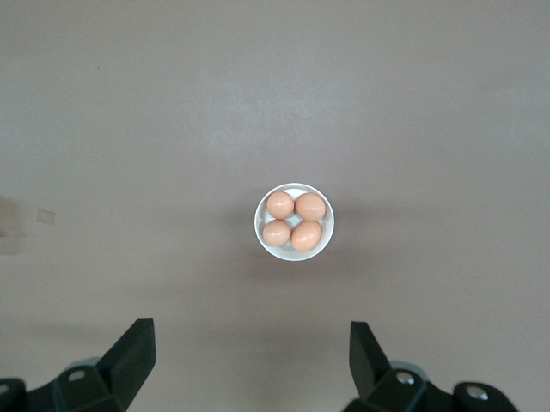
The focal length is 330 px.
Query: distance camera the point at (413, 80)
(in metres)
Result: 0.510 metres
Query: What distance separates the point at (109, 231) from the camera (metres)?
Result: 0.557 metres
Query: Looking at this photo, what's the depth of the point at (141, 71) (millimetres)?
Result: 514 millimetres
